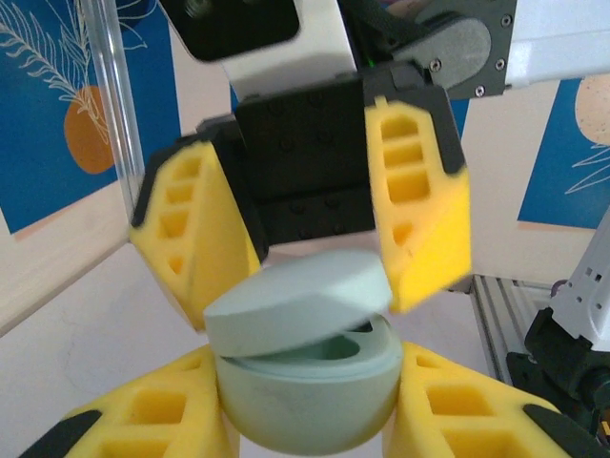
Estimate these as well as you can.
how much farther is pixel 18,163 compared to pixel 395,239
0.473 m
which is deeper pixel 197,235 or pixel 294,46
Pixel 294,46
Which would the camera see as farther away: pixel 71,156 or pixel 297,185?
Pixel 71,156
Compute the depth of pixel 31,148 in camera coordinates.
0.585 m
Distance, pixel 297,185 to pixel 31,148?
0.611 m
